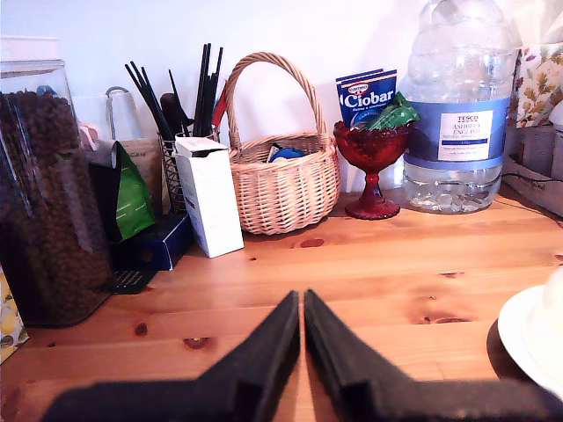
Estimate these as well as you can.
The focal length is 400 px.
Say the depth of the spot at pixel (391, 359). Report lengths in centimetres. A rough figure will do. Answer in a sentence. From where the picture was taken, the spot at pixel (391, 359) is about 31 centimeters away.
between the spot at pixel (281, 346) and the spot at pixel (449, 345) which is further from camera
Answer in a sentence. Of the pair the spot at pixel (281, 346) and the spot at pixel (449, 345), the one farther out is the spot at pixel (449, 345).
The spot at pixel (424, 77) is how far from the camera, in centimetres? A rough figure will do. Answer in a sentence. The estimated depth of the spot at pixel (424, 77) from the camera is 57 centimeters.
